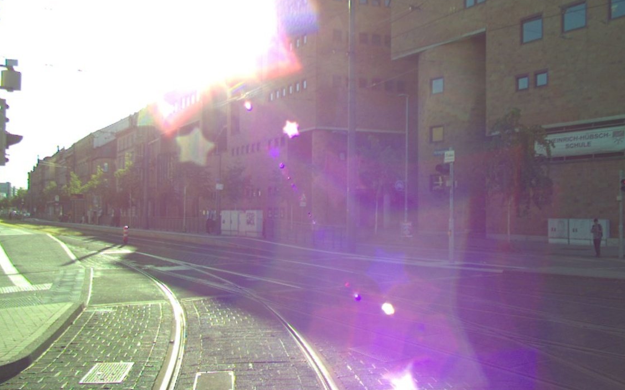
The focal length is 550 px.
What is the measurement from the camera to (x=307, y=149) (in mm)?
50662

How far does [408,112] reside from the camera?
48.6 meters

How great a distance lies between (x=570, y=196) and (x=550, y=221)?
168 centimetres

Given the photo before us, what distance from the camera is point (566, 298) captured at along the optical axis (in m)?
9.86

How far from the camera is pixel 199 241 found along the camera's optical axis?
26.6 m

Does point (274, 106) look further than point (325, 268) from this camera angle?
Yes

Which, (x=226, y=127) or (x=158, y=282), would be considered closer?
(x=158, y=282)

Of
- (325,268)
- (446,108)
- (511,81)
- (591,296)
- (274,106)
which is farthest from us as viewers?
(274,106)

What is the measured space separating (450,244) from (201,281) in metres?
22.2

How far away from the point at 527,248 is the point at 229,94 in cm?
4031

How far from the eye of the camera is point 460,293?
10279 millimetres

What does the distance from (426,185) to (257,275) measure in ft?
91.3

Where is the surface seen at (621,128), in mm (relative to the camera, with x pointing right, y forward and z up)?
(15915, 28892, 3351)

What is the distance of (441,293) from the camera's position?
10257mm

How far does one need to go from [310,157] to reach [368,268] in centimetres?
3597

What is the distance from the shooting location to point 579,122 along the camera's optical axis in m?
30.6

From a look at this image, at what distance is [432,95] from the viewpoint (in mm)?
39057

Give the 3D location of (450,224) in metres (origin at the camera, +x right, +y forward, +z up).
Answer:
(9.38, 37.87, -1.94)

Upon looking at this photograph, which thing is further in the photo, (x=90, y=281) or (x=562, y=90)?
(x=562, y=90)

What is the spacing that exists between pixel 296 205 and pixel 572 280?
125ft

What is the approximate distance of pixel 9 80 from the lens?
1087 centimetres

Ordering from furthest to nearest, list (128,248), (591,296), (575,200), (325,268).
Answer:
(575,200) > (128,248) > (325,268) > (591,296)

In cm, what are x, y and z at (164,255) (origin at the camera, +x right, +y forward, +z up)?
(-523, 1935, -208)
